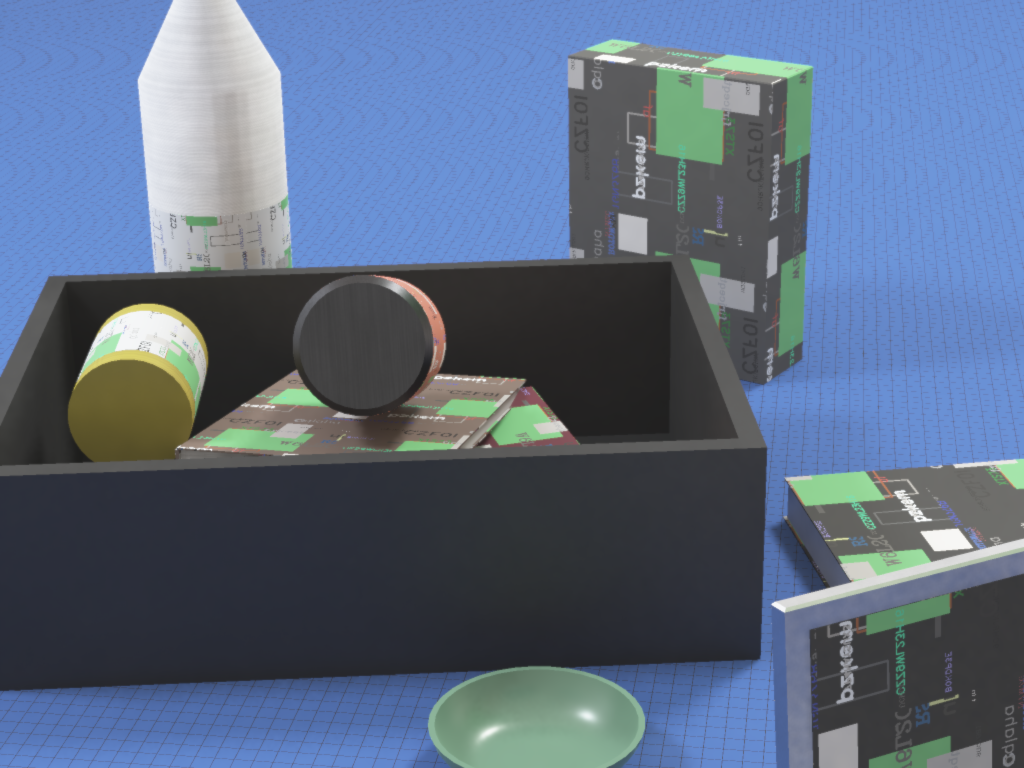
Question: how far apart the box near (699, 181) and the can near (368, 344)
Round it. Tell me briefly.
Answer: Close to 39cm.

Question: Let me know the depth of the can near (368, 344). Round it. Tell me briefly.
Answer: I'd estimate 107cm.

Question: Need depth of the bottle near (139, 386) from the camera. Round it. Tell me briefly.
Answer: It's 108cm away.

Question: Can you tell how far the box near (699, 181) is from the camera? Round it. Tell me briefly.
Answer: 138cm from the camera.

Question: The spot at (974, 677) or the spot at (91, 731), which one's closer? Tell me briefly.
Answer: It's the spot at (974, 677).

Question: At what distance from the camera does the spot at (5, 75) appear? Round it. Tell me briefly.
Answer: Close to 228cm.

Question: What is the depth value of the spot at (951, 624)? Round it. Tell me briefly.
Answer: Maybe 68cm.

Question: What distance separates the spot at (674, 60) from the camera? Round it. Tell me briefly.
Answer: Somewhere near 139cm.

